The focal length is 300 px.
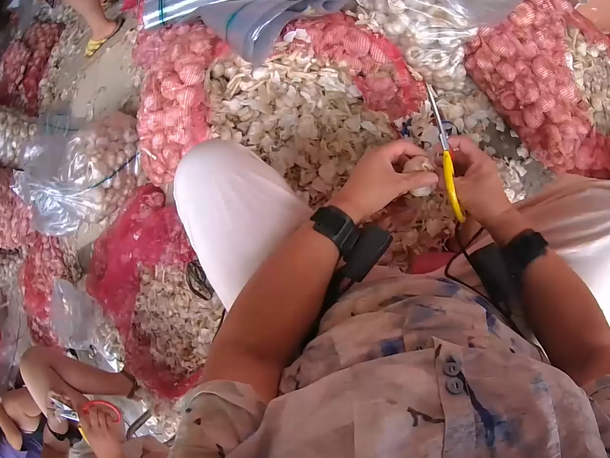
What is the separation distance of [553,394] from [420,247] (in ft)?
1.58

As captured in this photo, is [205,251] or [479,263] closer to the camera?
[479,263]

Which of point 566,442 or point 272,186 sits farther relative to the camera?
point 272,186

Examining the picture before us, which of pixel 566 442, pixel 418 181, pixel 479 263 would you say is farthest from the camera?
pixel 418 181

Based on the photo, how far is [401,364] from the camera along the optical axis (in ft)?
0.59

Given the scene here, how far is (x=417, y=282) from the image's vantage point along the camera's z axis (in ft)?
1.06

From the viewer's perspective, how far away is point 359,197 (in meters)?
0.36

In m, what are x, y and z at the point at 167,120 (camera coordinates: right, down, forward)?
(-0.319, -0.245, 0.603)

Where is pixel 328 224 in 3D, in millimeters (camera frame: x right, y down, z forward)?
(27, -5, 348)

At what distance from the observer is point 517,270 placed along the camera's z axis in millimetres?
280

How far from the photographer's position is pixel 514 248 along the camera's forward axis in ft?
0.91

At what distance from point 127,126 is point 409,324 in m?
0.90

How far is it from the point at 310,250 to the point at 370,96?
458mm

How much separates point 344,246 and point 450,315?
0.15 m

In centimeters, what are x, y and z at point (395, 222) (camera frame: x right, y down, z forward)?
(18.9, -1.6, 61.9)

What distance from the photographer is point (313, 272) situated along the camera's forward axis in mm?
339

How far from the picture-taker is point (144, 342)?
90.8 centimetres

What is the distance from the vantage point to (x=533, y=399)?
0.12 metres

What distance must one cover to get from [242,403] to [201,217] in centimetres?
24.2

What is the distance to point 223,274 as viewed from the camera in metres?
0.38

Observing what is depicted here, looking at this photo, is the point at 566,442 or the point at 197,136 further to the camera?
the point at 197,136

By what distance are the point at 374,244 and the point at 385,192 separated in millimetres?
67

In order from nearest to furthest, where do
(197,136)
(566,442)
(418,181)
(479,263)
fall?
(566,442) < (479,263) < (418,181) < (197,136)
